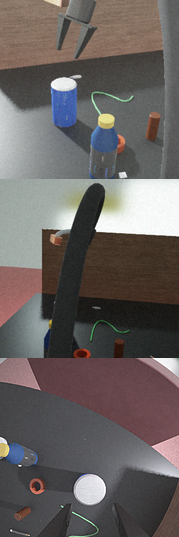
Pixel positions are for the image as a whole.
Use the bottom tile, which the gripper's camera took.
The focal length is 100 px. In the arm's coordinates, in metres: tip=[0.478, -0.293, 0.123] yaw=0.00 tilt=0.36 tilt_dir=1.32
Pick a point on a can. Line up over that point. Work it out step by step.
Can: at (89, 489)
Spot straight below the gripper: (88, 494)
Error right in the picture ≈ 0.002 m
Error up in the picture ≈ 0.010 m
Picture right, in the arm's axes = (cos(yaw), sin(yaw)) = (cos(0.00), sin(0.00)) = (1.000, 0.000)
Picture up, in the arm's axes = (-sin(yaw), cos(yaw)) = (0.000, 1.000)
Move = error right × picture right + error up × picture up = 0.002 × (1.000, 0.000) + 0.010 × (0.000, 1.000) = (0.002, 0.010) m
New position = tip + move = (0.478, -0.293) + (0.002, 0.010) = (0.480, -0.283) m
Length of the move = √(0.002² + 0.010²) = 0.010 m
Lined up already (within 0.02 m)? 0.010 < 0.02, so yes
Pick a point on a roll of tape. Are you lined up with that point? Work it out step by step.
Roll of tape: at (34, 488)
Spot straight below the gripper: (88, 494)
Error right in the picture ≈ -0.172 m
Error up in the picture ≈ -0.013 m (measured parallel to the ground, though from here the point appears above the landing spot)
Picture right, in the arm's axes = (cos(yaw), sin(yaw)) = (cos(0.00), sin(0.00)) = (1.000, 0.000)
Picture up, in the arm's axes = (-sin(yaw), cos(yaw)) = (0.000, 1.000)
Move = error right × picture right + error up × picture up = -0.172 × (1.000, 0.000) + (-0.013) × (0.000, 1.000) = (-0.172, -0.013) m
New position = tip + move = (0.478, -0.293) + (-0.172, -0.013) = (0.306, -0.306) m
Length of the move = √((-0.172)² + (-0.013)²) = 0.172 m
Lined up (within 0.02 m)? 0.172 ≥ 0.02, so no
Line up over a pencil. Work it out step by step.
Pencil: at (19, 532)
Spot straight below the gripper: (88, 494)
Error right in the picture ≈ -0.270 m
Error up in the picture ≈ -0.205 m
Picture right, in the arm's axes = (cos(yaw), sin(yaw)) = (cos(0.00), sin(0.00)) = (1.000, 0.000)
Picture up, in the arm's axes = (-sin(yaw), cos(yaw)) = (0.000, 1.000)
Move = error right × picture right + error up × picture up = -0.270 × (1.000, 0.000) + (-0.205) × (0.000, 1.000) = (-0.270, -0.205) m
New position = tip + move = (0.478, -0.293) + (-0.270, -0.205) = (0.208, -0.498) m
Length of the move = √((-0.270)² + (-0.205)²) = 0.339 m
Lined up already (within 0.02 m)? 0.339 ≥ 0.02, so no
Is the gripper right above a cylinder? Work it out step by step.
Cylinder: at (22, 513)
Spot straight below the gripper: (88, 494)
Error right in the picture ≈ -0.201 m
Error up in the picture ≈ -0.088 m
Picture right, in the arm's axes = (cos(yaw), sin(yaw)) = (cos(0.00), sin(0.00)) = (1.000, 0.000)
Picture up, in the arm's axes = (-sin(yaw), cos(yaw)) = (0.000, 1.000)
Move = error right × picture right + error up × picture up = -0.201 × (1.000, 0.000) + (-0.088) × (0.000, 1.000) = (-0.201, -0.088) m
New position = tip + move = (0.478, -0.293) + (-0.201, -0.088) = (0.277, -0.381) m
Length of the move = √((-0.201)² + (-0.088)²) = 0.219 m
Lined up (within 0.02 m)? 0.219 ≥ 0.02, so no
